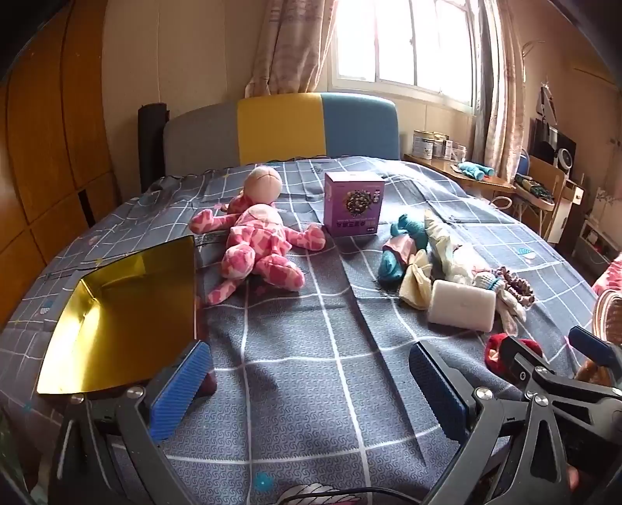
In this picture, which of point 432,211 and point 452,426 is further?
point 432,211

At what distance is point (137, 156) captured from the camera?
1007 mm

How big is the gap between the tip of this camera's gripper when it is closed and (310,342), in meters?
0.14

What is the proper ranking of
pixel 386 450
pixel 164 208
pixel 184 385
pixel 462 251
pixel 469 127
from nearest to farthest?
pixel 184 385 → pixel 386 450 → pixel 462 251 → pixel 164 208 → pixel 469 127

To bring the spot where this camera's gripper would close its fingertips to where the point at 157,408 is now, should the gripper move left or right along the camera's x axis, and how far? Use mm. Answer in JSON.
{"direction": "left", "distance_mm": 51}

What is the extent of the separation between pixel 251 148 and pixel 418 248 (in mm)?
839

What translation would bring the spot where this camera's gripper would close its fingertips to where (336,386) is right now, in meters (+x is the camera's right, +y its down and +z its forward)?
(0.028, 0.079, 0.085)

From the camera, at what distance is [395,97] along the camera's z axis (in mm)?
1073

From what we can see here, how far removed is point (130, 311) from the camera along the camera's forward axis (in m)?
0.30

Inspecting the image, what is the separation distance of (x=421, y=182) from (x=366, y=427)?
0.69 metres

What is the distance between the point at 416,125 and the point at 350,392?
153.0 cm

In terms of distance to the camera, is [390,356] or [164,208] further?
[164,208]

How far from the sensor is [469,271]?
0.30 metres

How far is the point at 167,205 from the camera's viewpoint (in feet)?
2.10

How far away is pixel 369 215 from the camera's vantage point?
1.442 feet

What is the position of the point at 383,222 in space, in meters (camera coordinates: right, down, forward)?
(0.170, -0.112, 0.517)

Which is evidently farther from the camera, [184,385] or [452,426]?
[184,385]

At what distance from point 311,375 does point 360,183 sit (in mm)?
323

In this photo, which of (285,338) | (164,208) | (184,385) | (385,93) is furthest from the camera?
(385,93)

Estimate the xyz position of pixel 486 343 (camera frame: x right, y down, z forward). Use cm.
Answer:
(23.4, 9.6, 24.1)

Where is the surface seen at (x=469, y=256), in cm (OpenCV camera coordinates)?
(26.1, -2.4, 32.5)

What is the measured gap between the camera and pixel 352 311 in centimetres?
30.2

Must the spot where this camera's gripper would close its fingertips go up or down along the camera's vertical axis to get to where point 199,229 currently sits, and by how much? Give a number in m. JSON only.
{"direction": "up", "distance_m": 0.100}

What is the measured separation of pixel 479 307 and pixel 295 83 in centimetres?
116.5

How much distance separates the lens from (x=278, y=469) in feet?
0.48

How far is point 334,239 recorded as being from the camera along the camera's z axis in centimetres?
45.3

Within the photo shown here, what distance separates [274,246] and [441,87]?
1.70 meters
